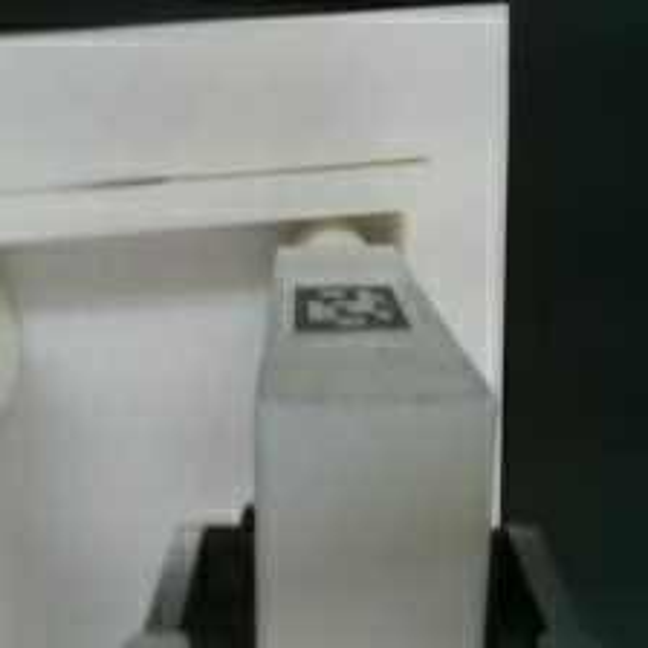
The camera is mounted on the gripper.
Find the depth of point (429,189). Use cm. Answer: roughly 12.2 cm
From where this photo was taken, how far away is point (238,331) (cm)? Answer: roughly 14.9 cm
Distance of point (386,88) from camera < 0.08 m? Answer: no
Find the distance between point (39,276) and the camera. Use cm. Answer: roughly 14.4 cm
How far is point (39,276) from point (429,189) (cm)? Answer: roughly 12.0 cm
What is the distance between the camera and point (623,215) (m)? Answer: roughly 0.152 m
